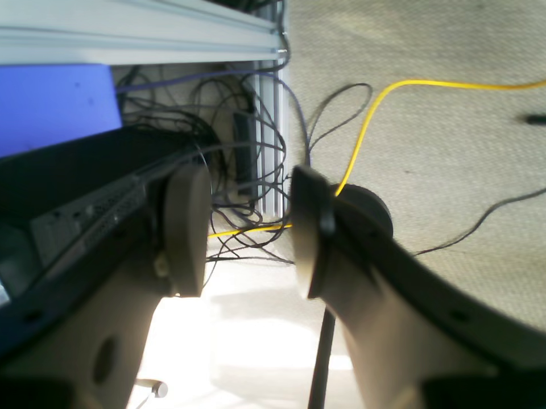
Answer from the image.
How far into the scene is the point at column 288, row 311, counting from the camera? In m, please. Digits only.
0.937
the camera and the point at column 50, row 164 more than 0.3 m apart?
yes
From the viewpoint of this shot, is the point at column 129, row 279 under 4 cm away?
no
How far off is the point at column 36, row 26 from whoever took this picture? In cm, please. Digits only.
16.3
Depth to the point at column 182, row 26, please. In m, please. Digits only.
0.292
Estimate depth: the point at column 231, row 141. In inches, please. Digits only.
28.4
